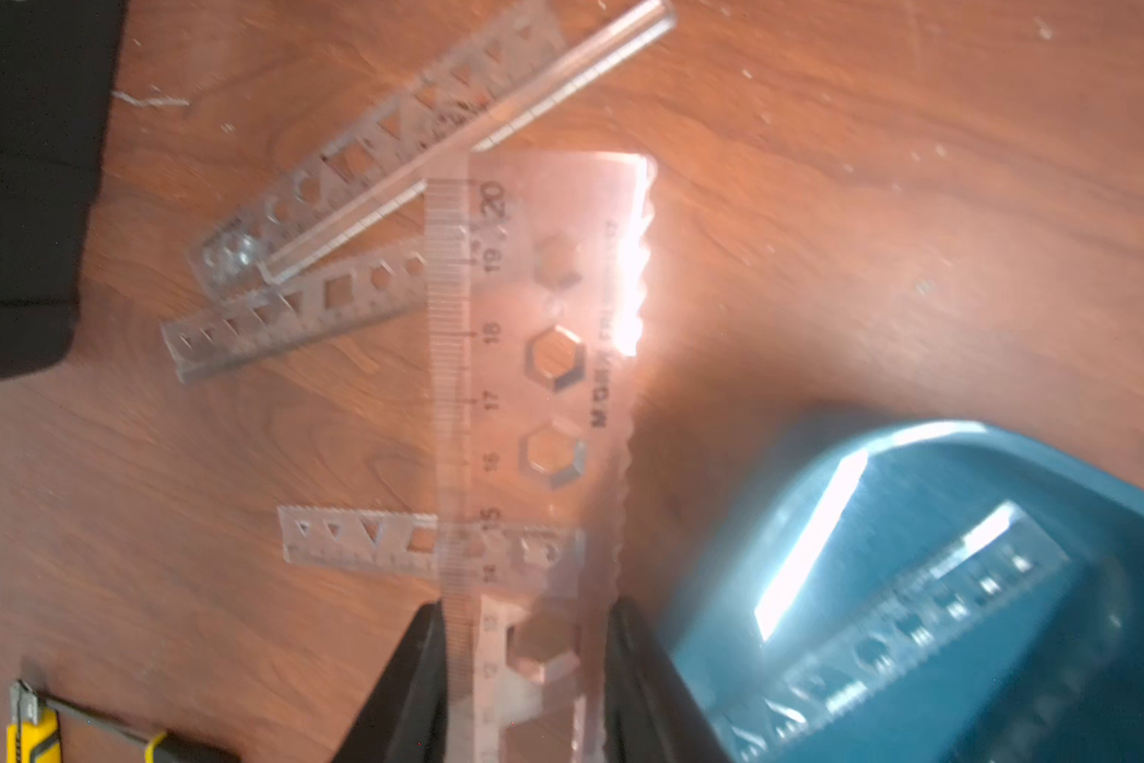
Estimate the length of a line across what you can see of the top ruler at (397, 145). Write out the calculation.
Physical size ≈ 22.4 cm
Edges: (197, 278), (562, 37)
Apparent size = √((562 − 197)² + (278 − 37)²) = 437 px
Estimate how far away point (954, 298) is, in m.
0.19
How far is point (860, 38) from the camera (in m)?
0.18
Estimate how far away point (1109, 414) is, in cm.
18.2
